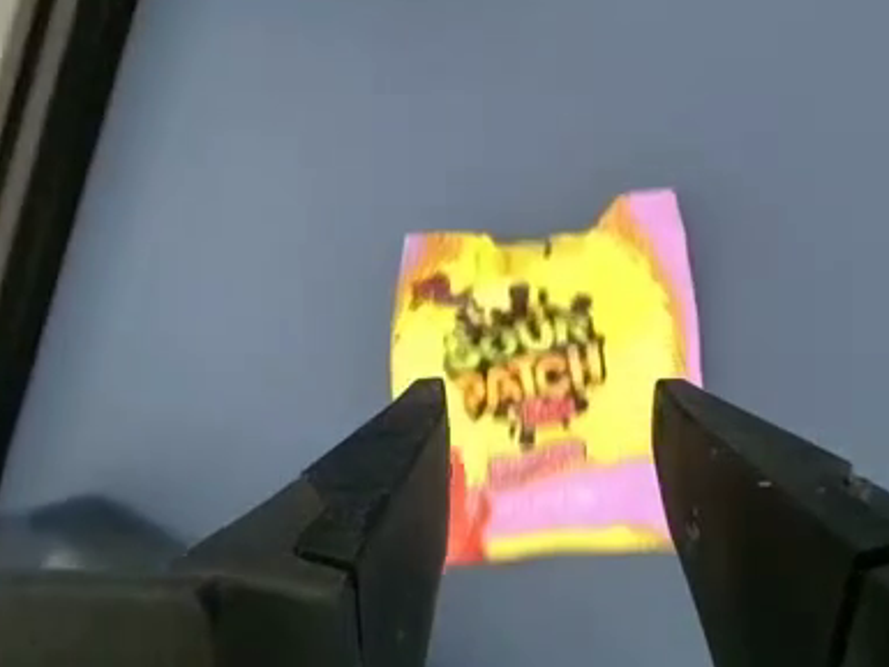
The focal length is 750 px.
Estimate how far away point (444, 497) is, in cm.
9.3
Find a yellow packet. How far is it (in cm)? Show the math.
Position in the image: (553, 321)
Opposite edges: (536, 241), (560, 551)
Size in the image = √((560 - 536)² + (551 - 241)²) = 311 px
Physical size ≈ 7.2 cm
Depth = focal length · physical size / size in the image = 750 · 7.2 / 311 = 17.4 cm
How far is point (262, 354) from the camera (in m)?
0.199
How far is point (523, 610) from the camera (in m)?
0.183
